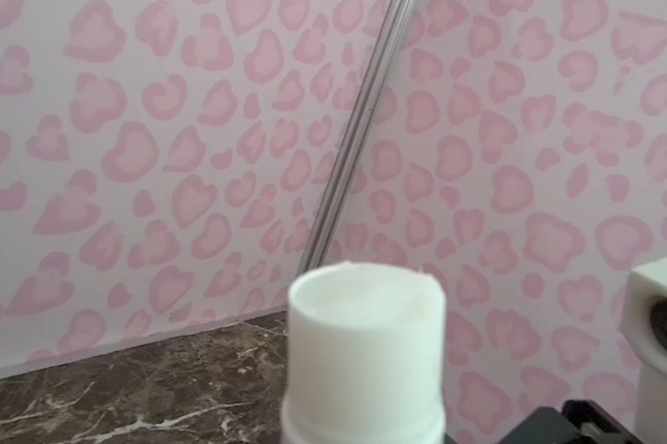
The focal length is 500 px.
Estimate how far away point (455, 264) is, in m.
0.825
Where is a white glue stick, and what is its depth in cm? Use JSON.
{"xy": [363, 410], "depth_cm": 6.8}
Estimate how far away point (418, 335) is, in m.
0.069
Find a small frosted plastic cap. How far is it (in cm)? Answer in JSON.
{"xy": [363, 312], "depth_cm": 7.0}
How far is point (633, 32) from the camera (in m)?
0.702
